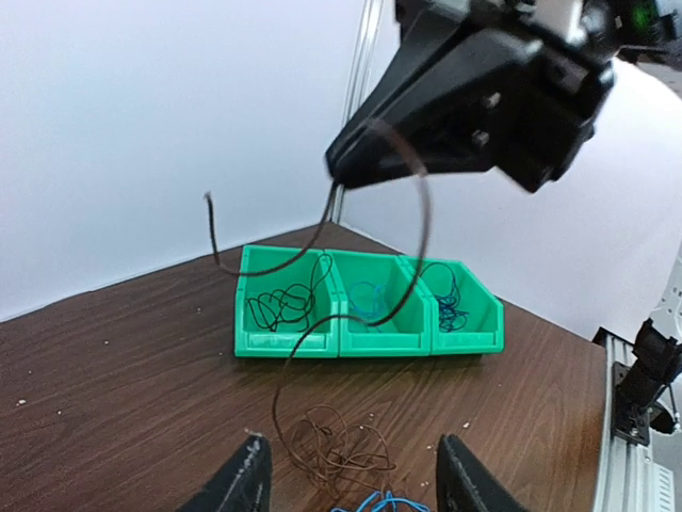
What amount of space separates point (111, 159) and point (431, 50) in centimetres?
51.8

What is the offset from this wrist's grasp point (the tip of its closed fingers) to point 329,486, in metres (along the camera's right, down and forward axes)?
(-0.019, 0.145, 0.189)

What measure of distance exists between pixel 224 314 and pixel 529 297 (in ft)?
1.98

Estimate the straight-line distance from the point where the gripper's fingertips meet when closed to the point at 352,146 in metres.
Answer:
0.10

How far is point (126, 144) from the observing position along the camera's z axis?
45.4 centimetres

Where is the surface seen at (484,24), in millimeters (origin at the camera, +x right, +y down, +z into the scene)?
(53, -96, 113)

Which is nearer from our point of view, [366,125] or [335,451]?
[366,125]

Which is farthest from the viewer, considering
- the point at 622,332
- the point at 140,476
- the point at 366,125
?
the point at 622,332

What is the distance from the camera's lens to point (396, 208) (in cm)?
84.4

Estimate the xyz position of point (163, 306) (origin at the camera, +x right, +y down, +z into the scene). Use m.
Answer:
(-0.270, 0.058, 0.470)

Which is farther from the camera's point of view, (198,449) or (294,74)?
(294,74)

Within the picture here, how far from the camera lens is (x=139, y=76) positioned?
1.381 ft

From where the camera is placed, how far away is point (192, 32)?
0.45 metres

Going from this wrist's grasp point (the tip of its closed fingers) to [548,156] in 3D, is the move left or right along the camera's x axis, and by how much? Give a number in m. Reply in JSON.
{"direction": "right", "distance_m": 0.087}

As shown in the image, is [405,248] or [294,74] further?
[405,248]

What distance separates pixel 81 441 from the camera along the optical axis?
0.25 metres

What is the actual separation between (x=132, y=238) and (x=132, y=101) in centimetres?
22.3

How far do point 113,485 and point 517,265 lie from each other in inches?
30.00

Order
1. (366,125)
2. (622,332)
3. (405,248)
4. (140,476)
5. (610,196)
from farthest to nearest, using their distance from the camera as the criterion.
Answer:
(405,248), (622,332), (610,196), (140,476), (366,125)

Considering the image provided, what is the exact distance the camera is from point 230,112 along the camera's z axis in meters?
0.58

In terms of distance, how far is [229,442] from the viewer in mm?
305

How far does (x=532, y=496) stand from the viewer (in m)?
0.28

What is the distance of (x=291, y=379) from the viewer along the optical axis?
40.1 centimetres

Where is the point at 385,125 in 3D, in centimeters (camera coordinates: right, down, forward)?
(1.2, -4.8, 11.5)

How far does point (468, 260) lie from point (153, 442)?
2.260ft

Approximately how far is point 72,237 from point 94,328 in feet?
0.50

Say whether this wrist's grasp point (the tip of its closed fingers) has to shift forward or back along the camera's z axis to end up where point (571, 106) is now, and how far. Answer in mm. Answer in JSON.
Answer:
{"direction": "forward", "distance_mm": 20}
